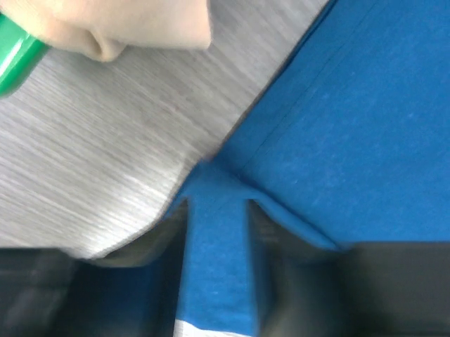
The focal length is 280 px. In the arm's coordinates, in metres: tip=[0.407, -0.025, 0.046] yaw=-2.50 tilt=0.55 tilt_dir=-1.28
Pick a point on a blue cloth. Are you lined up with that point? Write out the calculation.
Blue cloth: pixel (341, 150)
Spot straight below the gripper: (210, 181)
Gap right in the picture ≈ 0.089 m
Gap up in the picture ≈ 0.016 m
Picture right, in the arm's axes = (cos(yaw), sin(yaw)) = (cos(-2.50), sin(-2.50)) = (-0.801, -0.598)
Picture up, in the arm's axes = (-sin(yaw), cos(yaw)) = (0.598, -0.801)
Move = gap right × picture right + gap up × picture up = 0.089 × (-0.801, -0.598) + 0.016 × (0.598, -0.801) = (-0.062, -0.066) m
Goal = tip + move = (0.407, -0.025) + (-0.062, -0.066) = (0.345, -0.091) m
Length of the move = √((-0.062)² + (-0.066)²) = 0.091 m
Lined up (within 0.02 m)? 0.091 ≥ 0.02, so no
